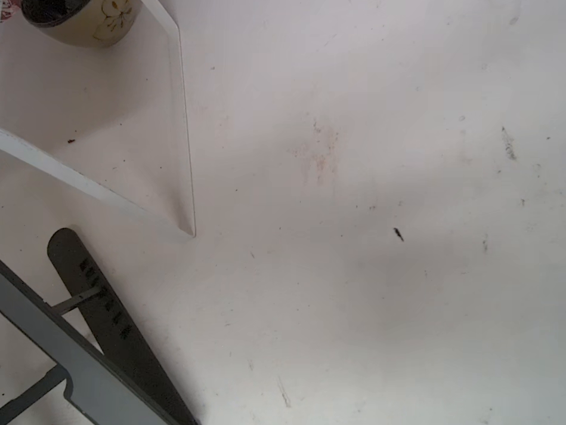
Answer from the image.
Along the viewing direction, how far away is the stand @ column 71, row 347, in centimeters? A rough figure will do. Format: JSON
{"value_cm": 20}

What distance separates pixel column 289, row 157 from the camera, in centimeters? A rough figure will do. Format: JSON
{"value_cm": 30}

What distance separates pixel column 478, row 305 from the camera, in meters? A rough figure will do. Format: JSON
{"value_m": 0.22}

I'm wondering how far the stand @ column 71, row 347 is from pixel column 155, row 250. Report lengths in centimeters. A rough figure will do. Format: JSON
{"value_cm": 11}

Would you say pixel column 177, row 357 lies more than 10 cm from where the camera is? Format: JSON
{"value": true}

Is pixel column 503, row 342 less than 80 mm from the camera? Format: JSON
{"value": false}

